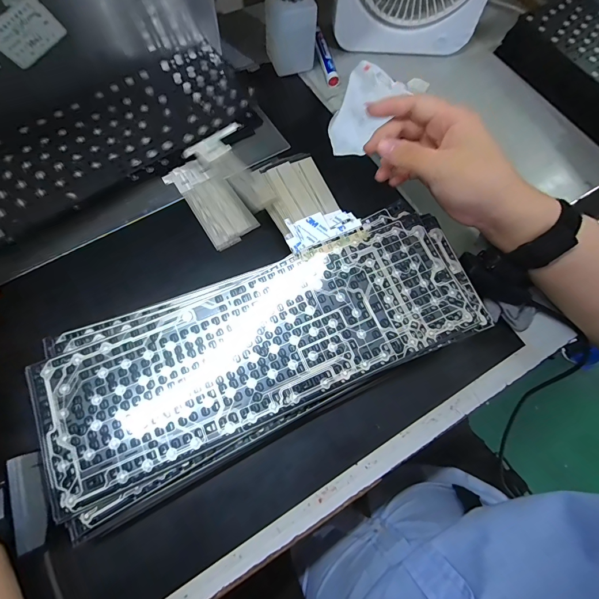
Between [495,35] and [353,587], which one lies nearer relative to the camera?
[353,587]

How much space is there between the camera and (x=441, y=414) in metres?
0.31

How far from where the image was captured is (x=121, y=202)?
0.37m

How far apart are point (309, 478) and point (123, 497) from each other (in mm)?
144

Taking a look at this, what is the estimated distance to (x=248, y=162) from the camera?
15.93 inches

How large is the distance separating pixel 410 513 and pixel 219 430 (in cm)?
26.7

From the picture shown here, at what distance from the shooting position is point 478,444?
58.6 cm

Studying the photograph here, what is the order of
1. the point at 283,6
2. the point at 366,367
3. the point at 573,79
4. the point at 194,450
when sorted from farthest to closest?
the point at 573,79 → the point at 283,6 → the point at 366,367 → the point at 194,450

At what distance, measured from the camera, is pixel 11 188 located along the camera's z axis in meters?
0.32

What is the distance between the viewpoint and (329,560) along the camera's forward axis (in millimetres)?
394

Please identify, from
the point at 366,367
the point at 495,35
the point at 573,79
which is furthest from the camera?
the point at 495,35

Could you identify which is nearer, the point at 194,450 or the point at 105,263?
the point at 194,450

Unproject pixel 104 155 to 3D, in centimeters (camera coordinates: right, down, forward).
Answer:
(-20.4, -15.0, 34.9)

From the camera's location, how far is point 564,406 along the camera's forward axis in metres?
0.45

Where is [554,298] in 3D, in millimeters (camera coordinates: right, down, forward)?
(254, -1, 332)

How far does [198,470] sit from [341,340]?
0.16 m

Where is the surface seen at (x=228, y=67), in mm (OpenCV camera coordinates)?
(-87, -286, 411)

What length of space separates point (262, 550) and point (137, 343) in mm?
198

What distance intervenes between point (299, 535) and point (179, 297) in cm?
22.6

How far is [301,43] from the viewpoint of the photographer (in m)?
0.43

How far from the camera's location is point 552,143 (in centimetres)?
44.2

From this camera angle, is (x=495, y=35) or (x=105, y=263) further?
(x=495, y=35)

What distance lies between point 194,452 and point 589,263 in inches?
14.40
